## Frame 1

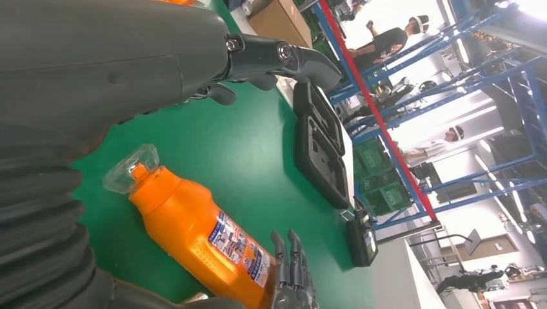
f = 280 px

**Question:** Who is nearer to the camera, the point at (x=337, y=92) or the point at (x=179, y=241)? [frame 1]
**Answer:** The point at (x=179, y=241)

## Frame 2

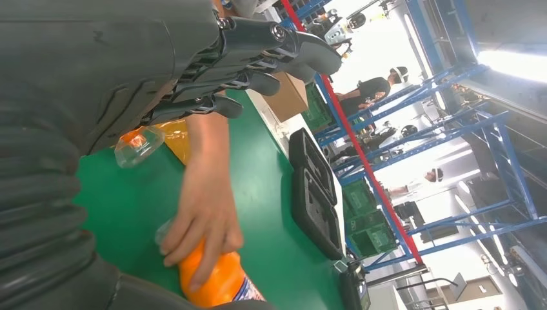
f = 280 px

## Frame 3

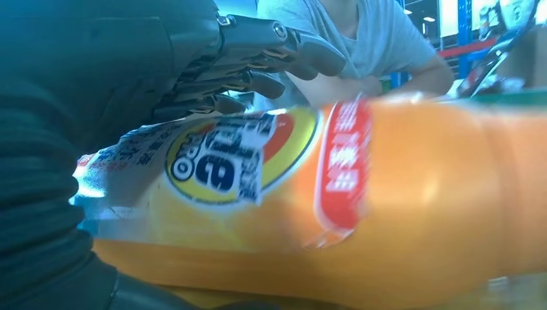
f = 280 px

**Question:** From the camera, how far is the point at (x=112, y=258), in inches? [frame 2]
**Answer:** About 12.3 inches

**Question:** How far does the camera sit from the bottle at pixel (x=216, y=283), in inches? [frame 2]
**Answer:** About 13.7 inches

